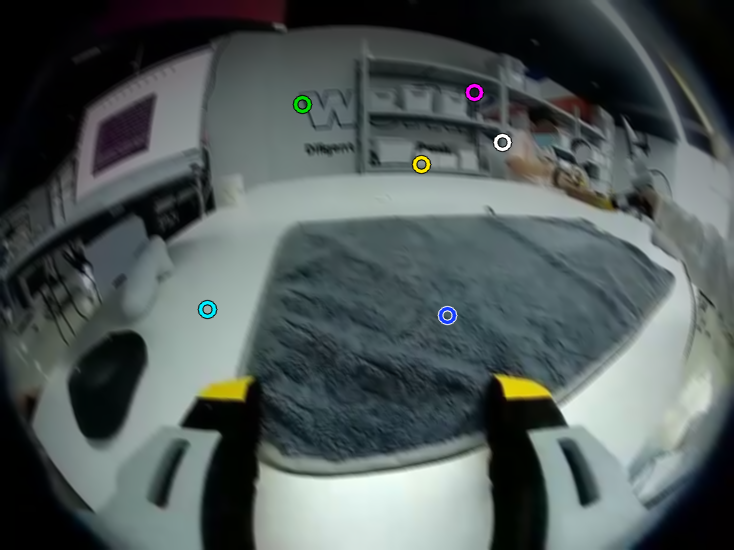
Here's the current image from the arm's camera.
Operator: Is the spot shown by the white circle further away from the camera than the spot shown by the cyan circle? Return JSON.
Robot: {"value": true}
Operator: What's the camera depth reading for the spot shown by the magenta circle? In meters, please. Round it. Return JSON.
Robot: {"value_m": 2.3}
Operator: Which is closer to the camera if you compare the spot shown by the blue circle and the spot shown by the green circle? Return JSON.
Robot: {"value": "spot shown by the blue circle"}
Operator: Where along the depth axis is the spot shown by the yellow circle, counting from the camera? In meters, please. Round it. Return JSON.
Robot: {"value_m": 2.3}
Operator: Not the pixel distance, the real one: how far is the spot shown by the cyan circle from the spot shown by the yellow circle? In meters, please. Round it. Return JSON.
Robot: {"value_m": 2.5}
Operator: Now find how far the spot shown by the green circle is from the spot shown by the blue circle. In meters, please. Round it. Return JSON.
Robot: {"value_m": 2.8}
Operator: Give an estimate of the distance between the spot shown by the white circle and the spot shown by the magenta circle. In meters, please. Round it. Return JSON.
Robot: {"value_m": 1.0}
